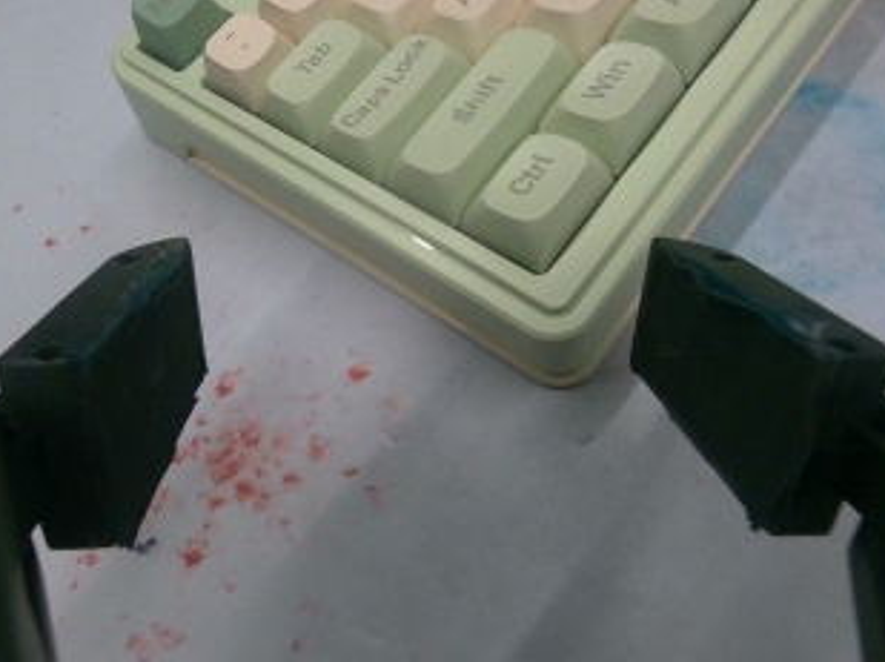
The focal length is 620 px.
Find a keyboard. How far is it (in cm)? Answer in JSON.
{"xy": [491, 124], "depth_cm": 11.3}
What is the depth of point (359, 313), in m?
0.14
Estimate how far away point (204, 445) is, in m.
0.14
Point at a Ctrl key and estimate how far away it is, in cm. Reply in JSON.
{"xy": [537, 202], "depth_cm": 10.4}
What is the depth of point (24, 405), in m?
0.07
